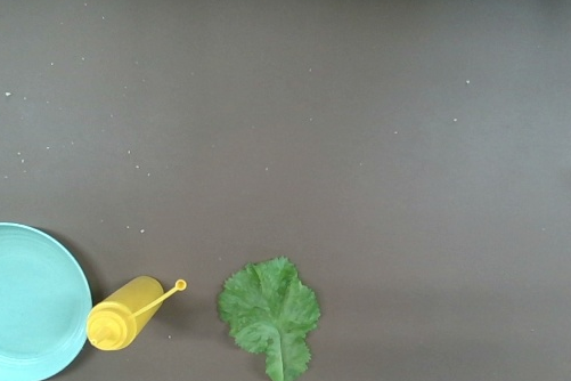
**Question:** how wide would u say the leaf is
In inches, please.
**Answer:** 4.3

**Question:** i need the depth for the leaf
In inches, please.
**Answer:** 21.4

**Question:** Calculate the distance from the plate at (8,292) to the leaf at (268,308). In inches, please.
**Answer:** 12.7

